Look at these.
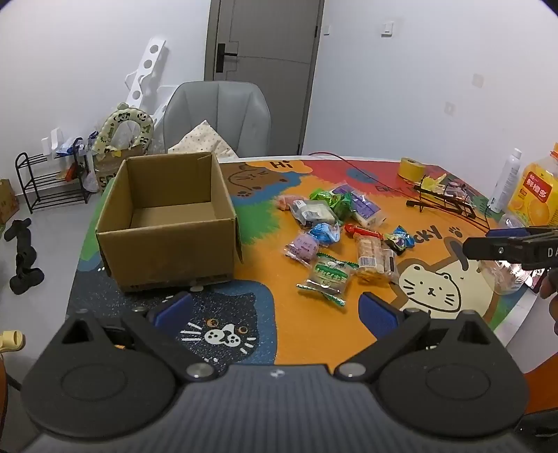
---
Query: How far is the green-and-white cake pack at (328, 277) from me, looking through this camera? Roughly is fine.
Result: 327 millimetres
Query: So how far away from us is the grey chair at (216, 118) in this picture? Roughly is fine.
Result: 1080 millimetres
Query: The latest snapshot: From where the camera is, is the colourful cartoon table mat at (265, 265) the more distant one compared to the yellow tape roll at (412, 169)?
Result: no
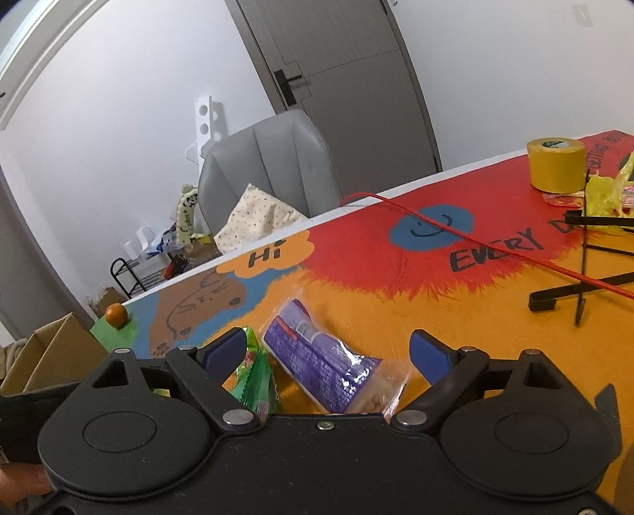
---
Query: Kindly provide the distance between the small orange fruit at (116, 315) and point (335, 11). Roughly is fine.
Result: 1822 millimetres
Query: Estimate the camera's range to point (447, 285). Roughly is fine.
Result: 231 millimetres
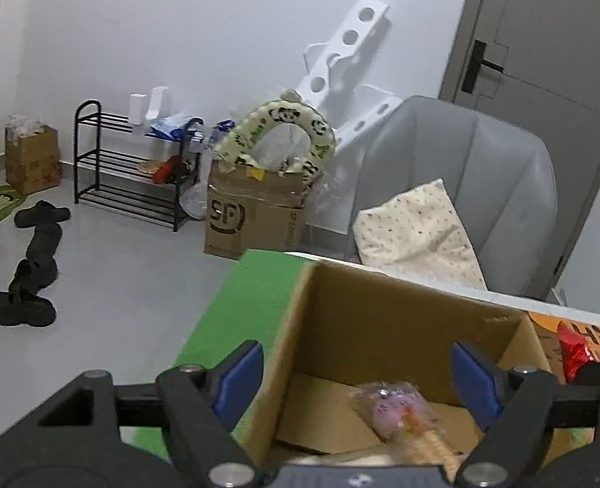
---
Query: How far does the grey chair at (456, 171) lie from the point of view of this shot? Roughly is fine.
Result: 988 millimetres
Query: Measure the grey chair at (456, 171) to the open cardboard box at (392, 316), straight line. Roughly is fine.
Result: 799 millimetres
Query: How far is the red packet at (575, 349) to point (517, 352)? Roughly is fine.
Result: 96 millimetres
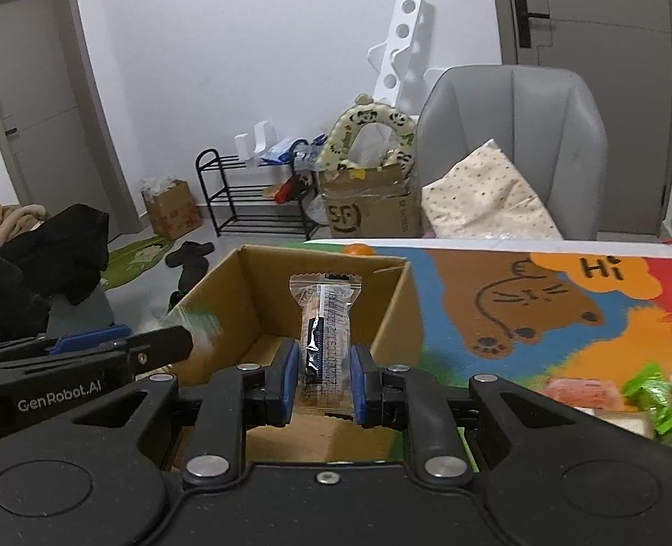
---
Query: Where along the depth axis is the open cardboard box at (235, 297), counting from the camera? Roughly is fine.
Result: 354 millimetres
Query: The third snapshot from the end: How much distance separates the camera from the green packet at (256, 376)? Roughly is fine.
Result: 156 millimetres
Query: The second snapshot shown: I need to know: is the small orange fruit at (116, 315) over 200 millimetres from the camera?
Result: yes
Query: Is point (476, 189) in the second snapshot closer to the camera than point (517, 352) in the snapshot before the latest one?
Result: no
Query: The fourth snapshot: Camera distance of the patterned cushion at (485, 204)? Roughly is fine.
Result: 891 millimetres
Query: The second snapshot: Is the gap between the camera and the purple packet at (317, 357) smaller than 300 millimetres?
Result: yes
